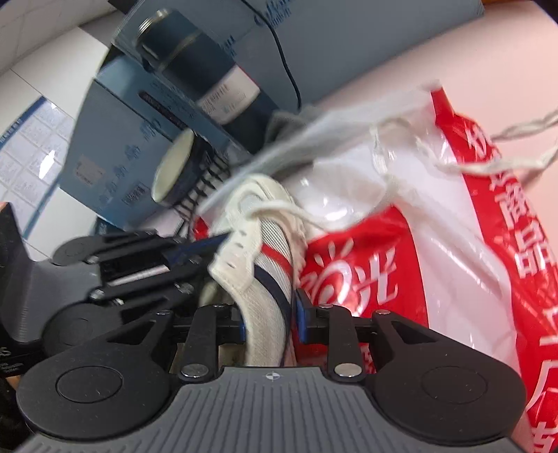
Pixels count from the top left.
More than 70cm between the camera and the spot at (253, 140)?
no

Between the spot at (338, 281) and the spot at (453, 75), how far is it?
roughly 23.9cm

Which is the closer of the two, the spot at (292, 135) or the spot at (338, 66)?
The nearer one is the spot at (292, 135).

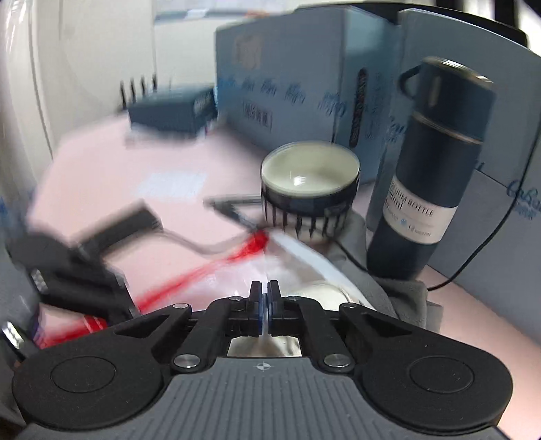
More than 14cm between the camera and the spot at (135, 208)?
yes

Between the spot at (150, 327) and the spot at (307, 154), how far is it?
roughly 29.8cm

Which is the closer of the two, the spot at (277, 141) or the spot at (150, 327)?
The nearer one is the spot at (150, 327).

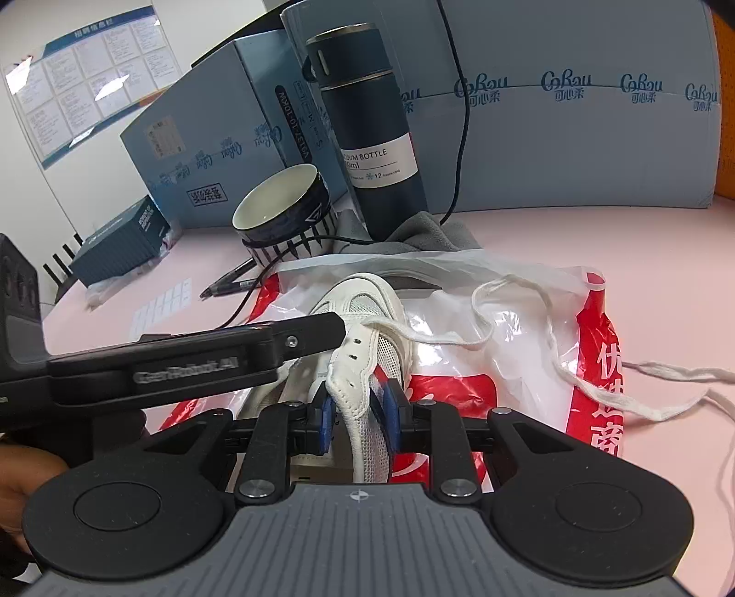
More than 26cm between the camera and the spot at (605, 376)?
no

Between the spot at (335, 310) and the spot at (407, 216), how far is it?
roughly 13.9cm

Which is the closer of the two, the spot at (279, 257) or the spot at (618, 436)?
The nearer one is the spot at (618, 436).

